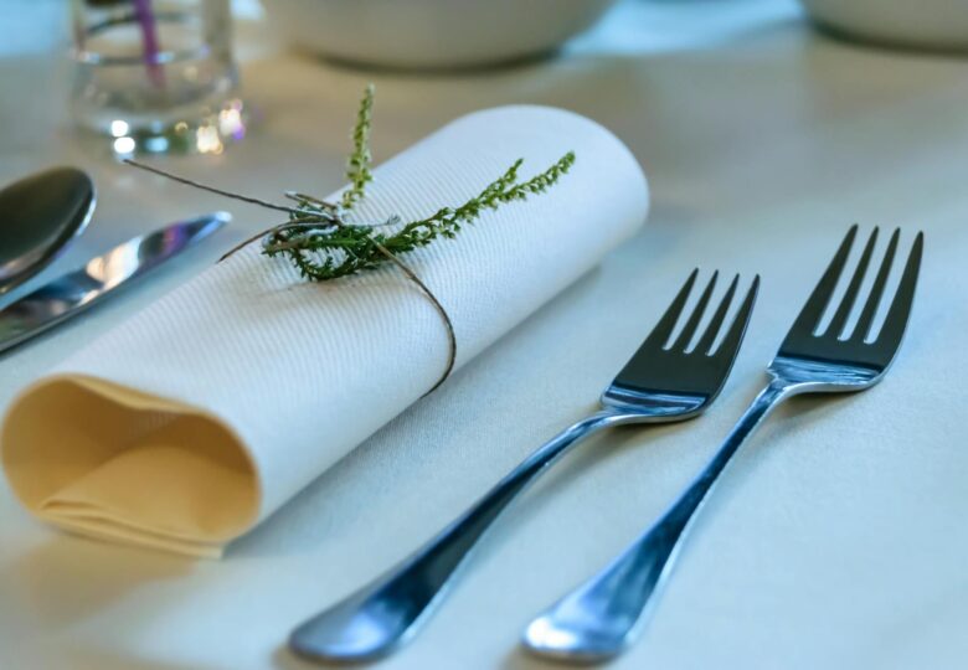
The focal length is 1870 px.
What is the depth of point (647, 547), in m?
0.382
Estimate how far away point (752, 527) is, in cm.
39.8
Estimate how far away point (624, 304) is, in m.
0.498
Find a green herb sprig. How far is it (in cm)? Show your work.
Pixel: (367, 242)
Edges: (263, 245), (573, 163)
Size in pixels = sqrt((573 - 263)**2 + (245 - 163)**2) = 321 px
True size ~ 7.6 cm
Distance from the camera = focal length * true size / size in pixels = 1870 * 7.6 / 321 = 44.3 cm
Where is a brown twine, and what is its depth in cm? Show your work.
Pixel: (315, 223)
Edges: (124, 159), (452, 323)
Size in pixels = sqrt((452 - 124)**2 + (323 - 159)**2) = 367 px
True size ~ 8.6 cm
Distance from the camera = focal length * true size / size in pixels = 1870 * 8.6 / 367 = 43.8 cm
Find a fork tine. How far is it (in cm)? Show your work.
Pixel: (901, 302)
Edges: (885, 352), (922, 232)
Size in pixels = sqrt((922 - 885)**2 + (352 - 232)**2) = 126 px
True size ~ 3.1 cm
Distance from the camera = focal length * true size / size in pixels = 1870 * 3.1 / 126 = 46.0 cm
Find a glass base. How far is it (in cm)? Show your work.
Pixel: (180, 133)
Edges: (91, 129), (248, 124)
Size in pixels = sqrt((248 - 91)**2 + (129 - 124)**2) = 157 px
True size ~ 5.3 cm
Distance from the camera = focal length * true size / size in pixels = 1870 * 5.3 / 157 = 63.1 cm
